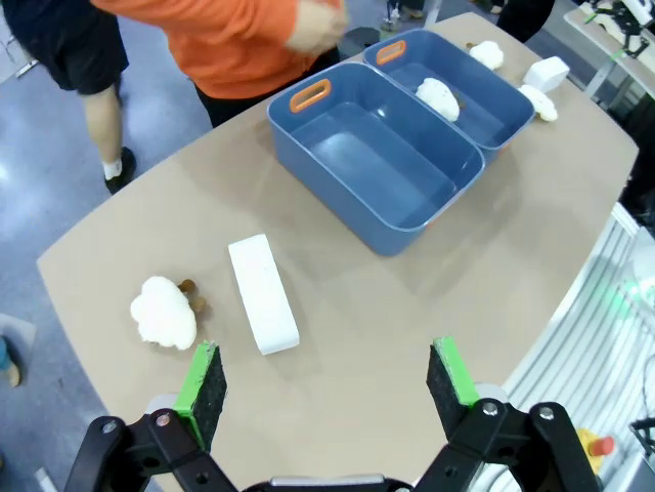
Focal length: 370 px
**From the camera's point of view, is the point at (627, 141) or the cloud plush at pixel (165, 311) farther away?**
The point at (627, 141).

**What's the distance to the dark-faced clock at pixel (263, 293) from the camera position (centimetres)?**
40.8 cm.

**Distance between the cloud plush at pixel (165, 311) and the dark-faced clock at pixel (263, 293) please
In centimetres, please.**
12.9 cm.

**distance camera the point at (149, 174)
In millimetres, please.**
544 mm.

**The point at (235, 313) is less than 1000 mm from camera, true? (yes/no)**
Yes.

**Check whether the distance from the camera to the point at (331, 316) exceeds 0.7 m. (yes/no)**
No.

